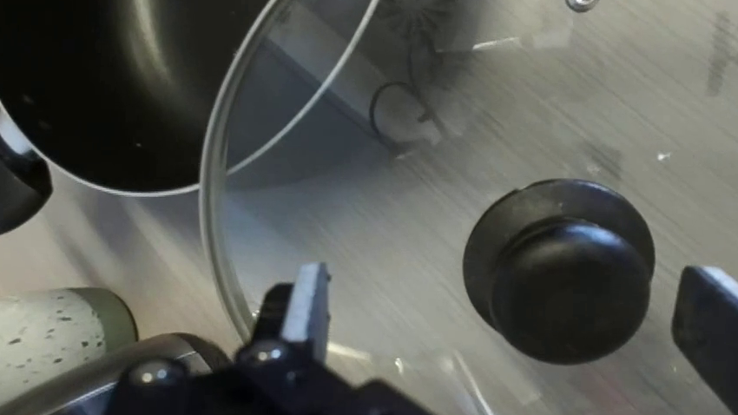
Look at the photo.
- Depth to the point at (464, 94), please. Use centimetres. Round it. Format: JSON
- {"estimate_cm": 32}
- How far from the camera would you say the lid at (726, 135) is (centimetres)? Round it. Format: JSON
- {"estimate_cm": 26}
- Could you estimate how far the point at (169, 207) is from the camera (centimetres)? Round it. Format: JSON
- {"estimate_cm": 41}
